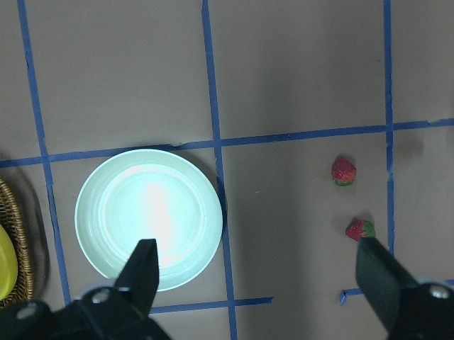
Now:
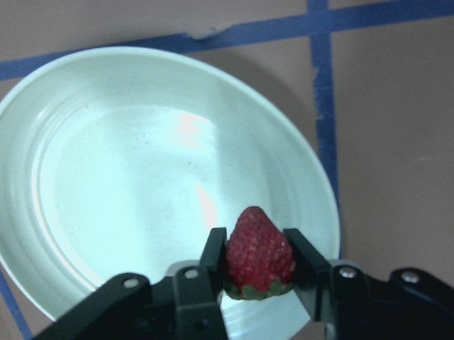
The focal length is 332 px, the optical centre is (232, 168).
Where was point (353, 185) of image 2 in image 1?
[233, 203]
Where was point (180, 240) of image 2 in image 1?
[161, 228]
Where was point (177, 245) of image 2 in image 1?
[159, 231]
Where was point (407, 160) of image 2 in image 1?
[252, 192]
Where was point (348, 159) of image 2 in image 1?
[230, 192]
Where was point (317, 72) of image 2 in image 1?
[217, 159]
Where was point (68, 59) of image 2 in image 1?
[128, 152]
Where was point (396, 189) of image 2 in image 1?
[249, 204]
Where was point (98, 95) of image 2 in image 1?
[134, 165]
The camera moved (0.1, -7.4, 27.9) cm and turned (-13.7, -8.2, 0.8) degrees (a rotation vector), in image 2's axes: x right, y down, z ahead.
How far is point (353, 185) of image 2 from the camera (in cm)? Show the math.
Match in image 1: (233, 203)
Lens distortion: small
Without the rotation = (233, 203) rotated by (13.7, 8.2, -0.8) degrees = (281, 123)
Disparity in x = 281 - 353 = -72 px
Pixels from centre = 281 - 232 = 49 px
Depth = (focal length * move right - pixels from centre * move ahead) / disparity = (332 * 0.1 - 49 * 27.9) / (-72) = (33.2 - 1367.1) / (-72) = -1333.9 / (-72) = 18.5 cm
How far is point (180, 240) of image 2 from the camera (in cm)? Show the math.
Match in image 1: (161, 228)
Lens distortion: small
Without the rotation = (161, 228) rotated by (13.7, 8.2, -0.8) degrees = (211, 148)
Disparity in y = 148 - 240 = -92 px
Pixels from centre = 148 - 168 = -20 px
Depth = (focal length * move down - pixels from centre * move ahead) / disparity = (332 * (-7.4) - (-20) * 27.9) / (-92) = (-2456.8 - (-558)) / (-92) = -1898.8 / (-92) = 20.6 cm
